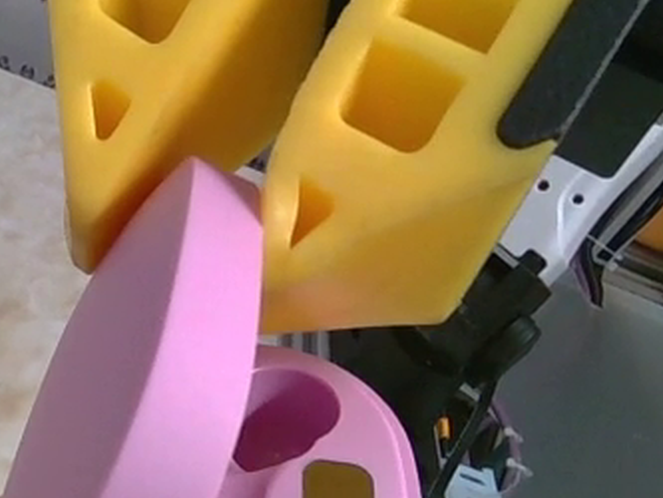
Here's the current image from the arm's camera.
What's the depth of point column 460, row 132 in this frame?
8.0 cm
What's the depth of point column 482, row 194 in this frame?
8.0 cm
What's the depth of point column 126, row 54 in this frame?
8.5 cm
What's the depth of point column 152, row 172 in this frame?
8.7 cm
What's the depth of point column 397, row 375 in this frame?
48.6 cm
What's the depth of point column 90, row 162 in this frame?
8.3 cm
